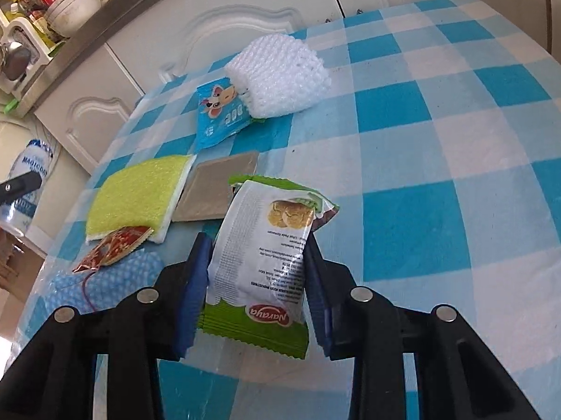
What distance separates the white rag roll located at (279,77) from the camera, in centimetres? Answer in JSON.
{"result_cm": 21.1}
More than 6 cm wide: is that true of the white rag roll located at (279,77)? Answer in JSON.
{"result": true}
